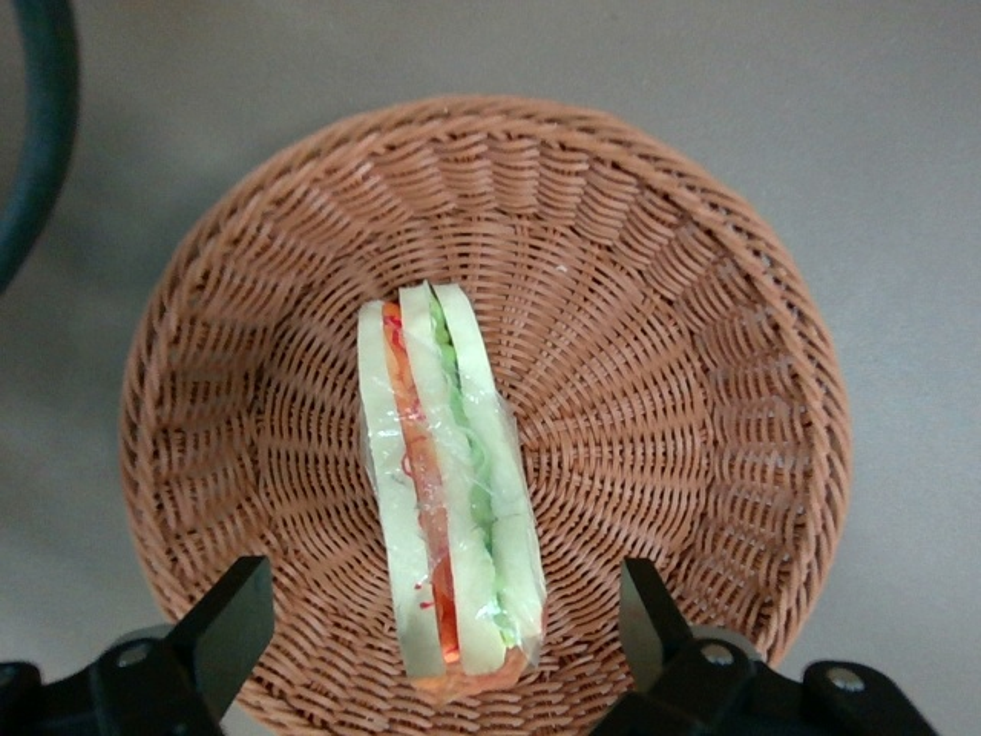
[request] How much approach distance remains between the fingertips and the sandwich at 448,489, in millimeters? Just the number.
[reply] 35
